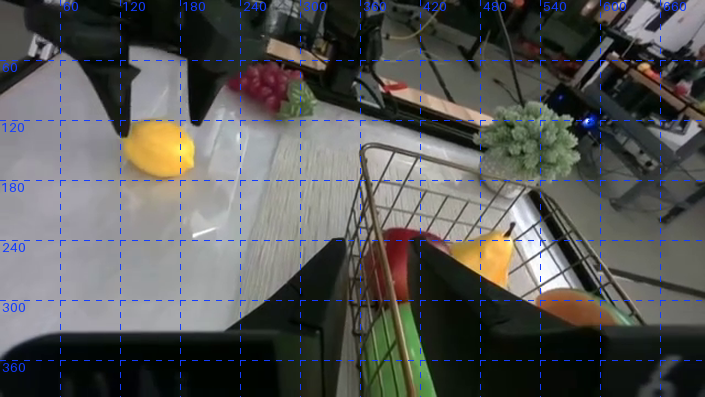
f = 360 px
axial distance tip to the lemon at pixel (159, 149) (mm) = 230
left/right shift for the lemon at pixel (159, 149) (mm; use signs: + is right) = -188
